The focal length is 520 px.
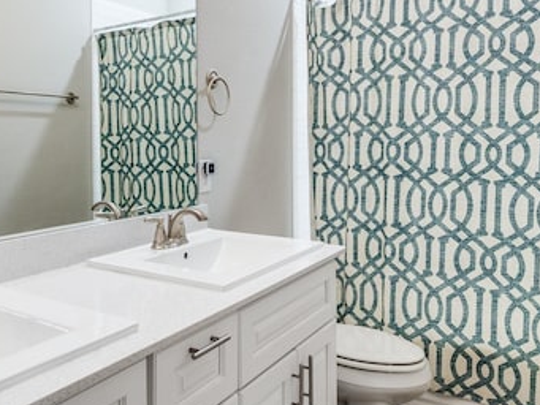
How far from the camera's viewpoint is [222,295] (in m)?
1.15

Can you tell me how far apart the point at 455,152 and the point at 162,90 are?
4.02ft

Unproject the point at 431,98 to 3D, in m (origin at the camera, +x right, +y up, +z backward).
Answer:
(0.66, 0.44, -2.23)

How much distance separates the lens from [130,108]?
1598 millimetres

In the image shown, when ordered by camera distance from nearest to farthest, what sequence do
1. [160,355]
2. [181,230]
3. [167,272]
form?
[160,355]
[167,272]
[181,230]

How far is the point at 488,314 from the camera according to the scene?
223 centimetres

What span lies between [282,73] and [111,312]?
5.70ft

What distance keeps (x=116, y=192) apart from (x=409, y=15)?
4.79 ft

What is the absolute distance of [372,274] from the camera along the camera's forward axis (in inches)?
95.8

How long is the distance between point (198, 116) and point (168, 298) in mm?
914

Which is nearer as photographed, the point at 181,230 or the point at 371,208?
the point at 181,230

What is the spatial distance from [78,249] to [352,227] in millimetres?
1374

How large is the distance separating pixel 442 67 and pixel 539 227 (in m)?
0.72

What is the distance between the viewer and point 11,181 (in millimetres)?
1230

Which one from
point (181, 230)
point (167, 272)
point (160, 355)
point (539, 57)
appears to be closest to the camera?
point (160, 355)

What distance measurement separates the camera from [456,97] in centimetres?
218

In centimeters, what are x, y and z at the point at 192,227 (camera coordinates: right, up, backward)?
(-29, -9, -189)

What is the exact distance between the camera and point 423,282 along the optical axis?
2.34 metres

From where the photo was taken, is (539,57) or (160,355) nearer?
(160,355)

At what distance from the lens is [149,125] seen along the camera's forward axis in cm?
169

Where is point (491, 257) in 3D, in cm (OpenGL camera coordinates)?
(86, -21, -221)

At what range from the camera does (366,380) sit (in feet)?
6.46

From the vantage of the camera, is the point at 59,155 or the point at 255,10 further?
the point at 255,10
